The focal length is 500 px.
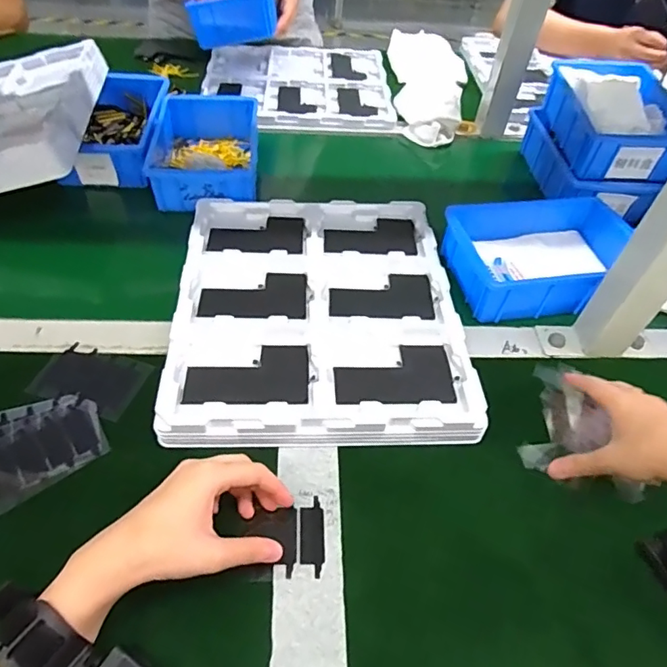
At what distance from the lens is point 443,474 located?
0.421 m

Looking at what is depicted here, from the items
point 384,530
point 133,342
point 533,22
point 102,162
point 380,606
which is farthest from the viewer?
point 533,22

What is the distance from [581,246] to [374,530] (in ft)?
1.423

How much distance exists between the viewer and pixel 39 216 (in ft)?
2.123

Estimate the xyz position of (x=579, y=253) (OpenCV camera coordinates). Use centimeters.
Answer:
(29.2, -9.5, 60.8)

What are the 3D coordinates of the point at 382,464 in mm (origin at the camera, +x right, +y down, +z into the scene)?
(41, 110, 425)

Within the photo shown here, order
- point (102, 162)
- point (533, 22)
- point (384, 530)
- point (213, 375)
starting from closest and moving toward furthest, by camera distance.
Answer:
1. point (384, 530)
2. point (213, 375)
3. point (102, 162)
4. point (533, 22)

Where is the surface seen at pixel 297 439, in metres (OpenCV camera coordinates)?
(-0.031, 0.089, 0.422)

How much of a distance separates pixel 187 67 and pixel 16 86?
0.325 meters

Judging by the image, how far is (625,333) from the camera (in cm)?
48.7

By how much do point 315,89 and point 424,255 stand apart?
46.1cm

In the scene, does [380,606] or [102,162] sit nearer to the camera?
[380,606]

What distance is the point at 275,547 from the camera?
35.3 centimetres

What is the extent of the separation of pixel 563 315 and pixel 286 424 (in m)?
0.334

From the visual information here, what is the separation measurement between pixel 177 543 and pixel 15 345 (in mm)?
287

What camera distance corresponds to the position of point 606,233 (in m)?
0.608

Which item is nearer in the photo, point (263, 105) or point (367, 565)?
point (367, 565)

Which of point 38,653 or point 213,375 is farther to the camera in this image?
point 213,375

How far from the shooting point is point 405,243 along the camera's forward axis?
0.580 meters

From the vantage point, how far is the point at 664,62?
892mm

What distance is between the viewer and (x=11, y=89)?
0.642 metres

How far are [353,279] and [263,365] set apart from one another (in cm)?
14.4

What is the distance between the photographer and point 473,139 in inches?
31.35
